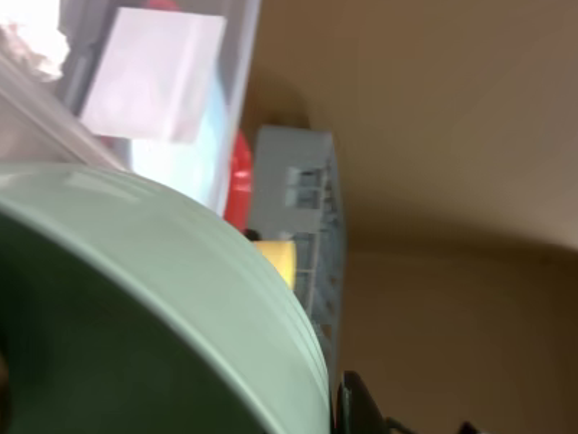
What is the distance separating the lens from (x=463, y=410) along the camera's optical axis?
109.5 centimetres

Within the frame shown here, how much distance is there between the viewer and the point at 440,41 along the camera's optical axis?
542mm

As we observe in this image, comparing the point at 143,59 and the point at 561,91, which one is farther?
the point at 561,91

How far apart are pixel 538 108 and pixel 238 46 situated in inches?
21.13

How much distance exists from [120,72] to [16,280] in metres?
0.16

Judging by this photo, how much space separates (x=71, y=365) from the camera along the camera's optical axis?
12.2 centimetres

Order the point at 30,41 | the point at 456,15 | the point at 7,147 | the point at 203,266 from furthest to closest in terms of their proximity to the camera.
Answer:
1. the point at 456,15
2. the point at 7,147
3. the point at 30,41
4. the point at 203,266

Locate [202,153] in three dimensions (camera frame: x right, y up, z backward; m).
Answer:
(-0.040, 0.030, -0.228)

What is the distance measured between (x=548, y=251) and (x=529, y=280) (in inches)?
4.10

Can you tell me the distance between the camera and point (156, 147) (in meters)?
0.23

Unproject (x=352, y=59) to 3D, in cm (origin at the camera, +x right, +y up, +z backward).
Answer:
(8.2, 20.0, -59.6)

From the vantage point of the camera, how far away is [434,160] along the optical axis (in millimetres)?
791

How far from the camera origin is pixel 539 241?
1.06 metres

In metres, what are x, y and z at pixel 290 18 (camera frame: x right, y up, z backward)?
(0.003, 0.230, -0.547)

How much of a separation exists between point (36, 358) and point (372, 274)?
1172 mm

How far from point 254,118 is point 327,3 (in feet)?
0.62

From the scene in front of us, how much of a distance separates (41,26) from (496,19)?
465 millimetres

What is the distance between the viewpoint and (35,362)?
0.12 m

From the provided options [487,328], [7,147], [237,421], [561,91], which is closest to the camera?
[237,421]

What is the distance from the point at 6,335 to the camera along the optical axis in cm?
12.0

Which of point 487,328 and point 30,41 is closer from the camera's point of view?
point 30,41

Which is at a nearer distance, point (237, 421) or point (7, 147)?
point (237, 421)

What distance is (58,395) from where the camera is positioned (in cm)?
12.3
